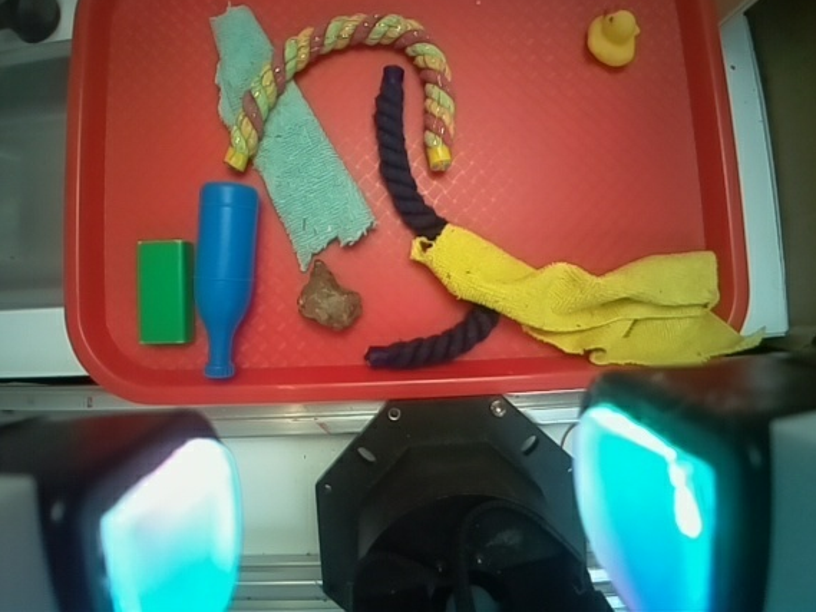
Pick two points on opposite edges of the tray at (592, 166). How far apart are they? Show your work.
True size ≈ 41.7 cm
Edge pixels: (68, 165), (735, 161)
Size in pixels = √((735 - 68)² + (165 - 161)²) = 667 px
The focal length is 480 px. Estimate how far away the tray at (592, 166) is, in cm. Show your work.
Depth = focal length × true size / size in pixels = 480 × 41.7 / 667 = 30.0 cm
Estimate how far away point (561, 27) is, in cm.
30.5
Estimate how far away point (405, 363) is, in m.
0.282
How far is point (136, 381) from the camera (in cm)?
27.7
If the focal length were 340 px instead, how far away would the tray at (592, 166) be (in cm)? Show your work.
Depth = focal length × true size / size in pixels = 340 × 41.7 / 667 = 21.3 cm
